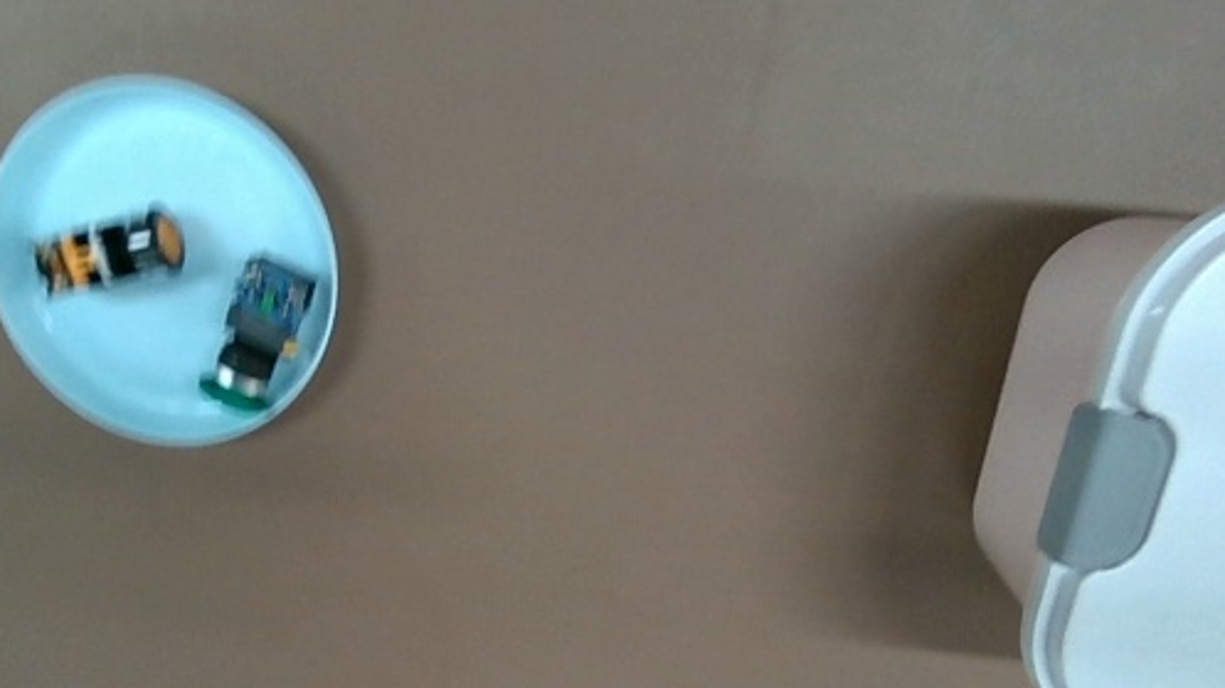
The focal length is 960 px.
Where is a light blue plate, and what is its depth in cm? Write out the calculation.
Location: (124, 144)
Endpoints: (161, 77), (161, 442)
Apparent span = 442 − 77 = 365 px
True span ≈ 18.8 cm
Distance = focal length × true span ÷ apparent span = 960 × 18.8 ÷ 365 = 49.4 cm
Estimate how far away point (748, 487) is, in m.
0.536
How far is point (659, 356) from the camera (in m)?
0.514
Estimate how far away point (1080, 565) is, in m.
0.377
